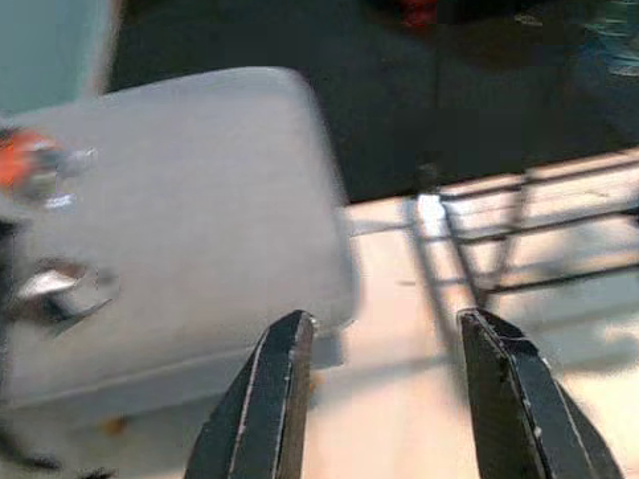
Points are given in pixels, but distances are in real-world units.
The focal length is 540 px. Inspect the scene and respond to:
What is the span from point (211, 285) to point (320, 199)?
193 mm

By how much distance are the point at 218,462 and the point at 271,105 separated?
85.4 cm

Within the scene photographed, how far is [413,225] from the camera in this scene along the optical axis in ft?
3.695

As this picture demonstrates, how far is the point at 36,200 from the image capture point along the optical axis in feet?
2.517

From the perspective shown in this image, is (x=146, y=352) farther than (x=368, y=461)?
No

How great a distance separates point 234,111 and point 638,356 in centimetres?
78.5

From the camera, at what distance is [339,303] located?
0.643 m

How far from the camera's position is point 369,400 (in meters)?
0.883

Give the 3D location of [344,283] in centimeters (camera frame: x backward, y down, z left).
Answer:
(-65.0, 5.3, -3.0)

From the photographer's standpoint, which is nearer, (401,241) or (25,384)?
(25,384)

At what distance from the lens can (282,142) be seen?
2.696 ft

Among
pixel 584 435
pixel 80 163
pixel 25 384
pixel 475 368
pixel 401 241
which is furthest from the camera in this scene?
pixel 401 241

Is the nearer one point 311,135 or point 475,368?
point 475,368

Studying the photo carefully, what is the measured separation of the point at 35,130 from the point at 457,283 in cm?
75.4

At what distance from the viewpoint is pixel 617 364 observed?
859 mm

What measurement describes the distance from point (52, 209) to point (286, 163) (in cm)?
32.3

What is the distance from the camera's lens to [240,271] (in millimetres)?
660

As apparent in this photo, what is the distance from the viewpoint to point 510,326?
0.315ft

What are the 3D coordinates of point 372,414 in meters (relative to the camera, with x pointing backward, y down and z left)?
(-0.867, 0.286, -0.086)

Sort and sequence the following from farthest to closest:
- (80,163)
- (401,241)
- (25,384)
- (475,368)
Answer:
(401,241), (80,163), (25,384), (475,368)

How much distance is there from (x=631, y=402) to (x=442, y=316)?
1.101ft

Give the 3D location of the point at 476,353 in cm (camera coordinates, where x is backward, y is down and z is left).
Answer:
(-9.8, 2.1, -2.9)

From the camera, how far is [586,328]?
905 millimetres
